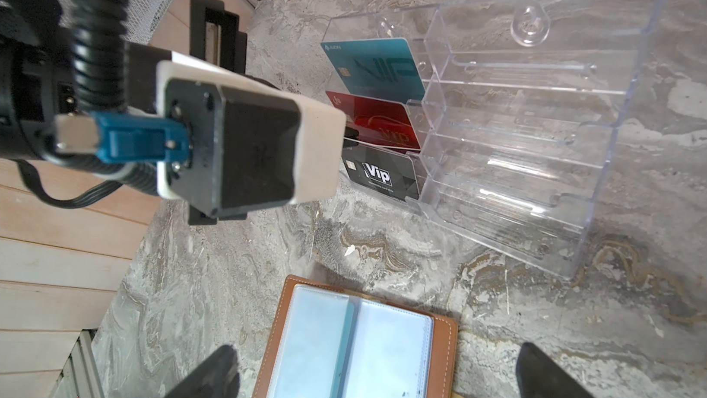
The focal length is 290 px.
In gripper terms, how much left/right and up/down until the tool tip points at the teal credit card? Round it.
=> Right: 0 cm, up: 7 cm.
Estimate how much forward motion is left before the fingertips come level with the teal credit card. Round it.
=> Around 16 cm.
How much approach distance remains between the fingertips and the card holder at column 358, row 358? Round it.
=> Around 8 cm.
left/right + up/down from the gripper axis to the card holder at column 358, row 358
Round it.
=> Left: 1 cm, down: 11 cm.
